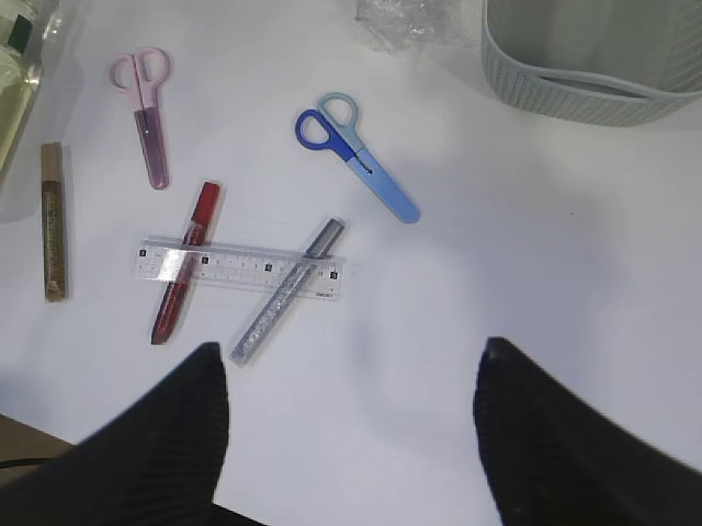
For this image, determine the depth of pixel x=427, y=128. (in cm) 41.7cm
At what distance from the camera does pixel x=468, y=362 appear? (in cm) 38.7cm
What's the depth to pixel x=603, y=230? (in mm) 388mm
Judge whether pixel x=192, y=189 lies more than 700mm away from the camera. No
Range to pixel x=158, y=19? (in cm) 46.5cm
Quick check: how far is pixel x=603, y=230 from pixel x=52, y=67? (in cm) 47.1cm
